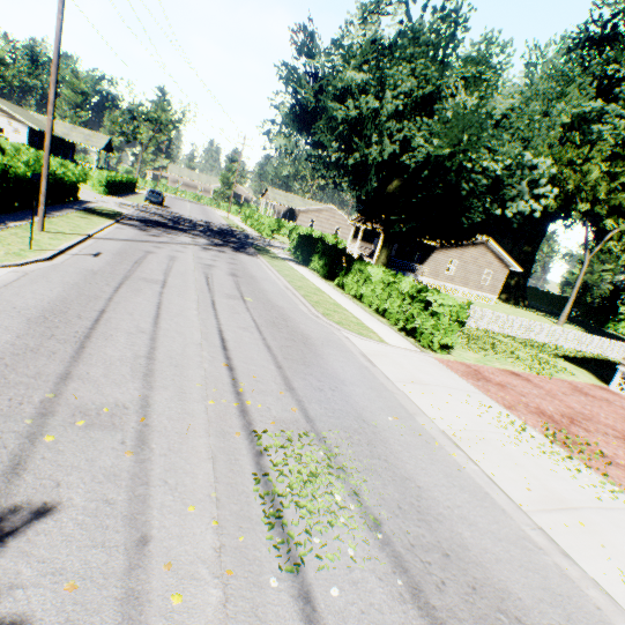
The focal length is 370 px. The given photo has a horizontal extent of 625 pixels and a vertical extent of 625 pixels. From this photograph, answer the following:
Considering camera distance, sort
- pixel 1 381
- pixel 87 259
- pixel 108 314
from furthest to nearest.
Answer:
pixel 87 259 > pixel 108 314 > pixel 1 381

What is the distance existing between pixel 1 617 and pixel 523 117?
2144 inches

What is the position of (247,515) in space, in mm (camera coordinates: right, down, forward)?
(-735, 2309, 4137)

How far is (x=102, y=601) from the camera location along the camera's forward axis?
9.54 ft

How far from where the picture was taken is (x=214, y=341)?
877 centimetres

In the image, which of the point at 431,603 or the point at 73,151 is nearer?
the point at 431,603

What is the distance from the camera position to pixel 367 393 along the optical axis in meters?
8.36

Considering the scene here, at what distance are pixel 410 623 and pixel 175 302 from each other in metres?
9.40

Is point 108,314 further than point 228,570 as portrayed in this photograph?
Yes

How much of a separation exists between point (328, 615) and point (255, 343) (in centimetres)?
656

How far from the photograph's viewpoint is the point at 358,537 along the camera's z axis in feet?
14.0

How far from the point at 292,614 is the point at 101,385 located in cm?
431

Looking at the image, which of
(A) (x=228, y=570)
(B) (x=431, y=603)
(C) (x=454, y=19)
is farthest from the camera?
(C) (x=454, y=19)

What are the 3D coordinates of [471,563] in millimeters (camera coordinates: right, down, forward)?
(1911, 3010, 4386)

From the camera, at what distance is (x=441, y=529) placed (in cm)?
479

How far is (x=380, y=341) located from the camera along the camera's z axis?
41.7 feet

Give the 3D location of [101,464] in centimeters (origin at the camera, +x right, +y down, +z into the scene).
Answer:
(-246, 177, 424)

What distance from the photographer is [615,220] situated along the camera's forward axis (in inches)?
1405

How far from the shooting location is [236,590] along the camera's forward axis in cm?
330

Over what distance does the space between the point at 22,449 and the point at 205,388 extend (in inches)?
110

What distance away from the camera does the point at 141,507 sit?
12.6 feet

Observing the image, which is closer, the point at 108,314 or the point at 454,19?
the point at 108,314

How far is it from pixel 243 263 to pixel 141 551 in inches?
719
